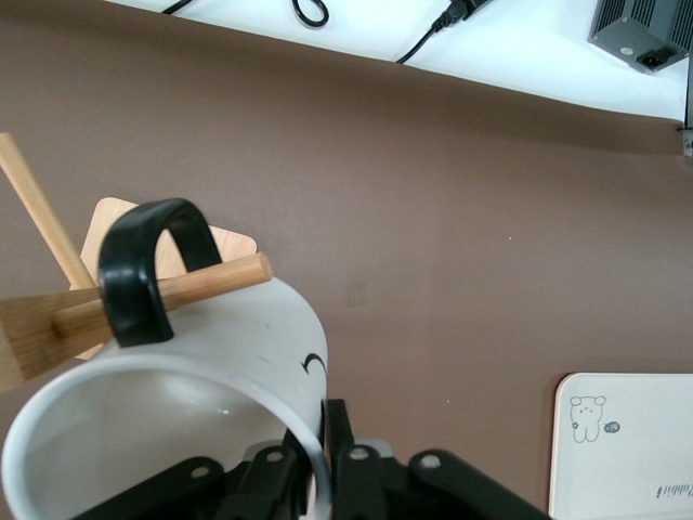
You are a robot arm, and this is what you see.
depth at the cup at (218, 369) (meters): 0.112
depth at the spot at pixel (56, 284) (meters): 0.406
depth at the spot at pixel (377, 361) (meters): 0.491
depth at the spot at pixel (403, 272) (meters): 0.501
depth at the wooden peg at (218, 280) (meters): 0.134
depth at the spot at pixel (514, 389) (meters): 0.539
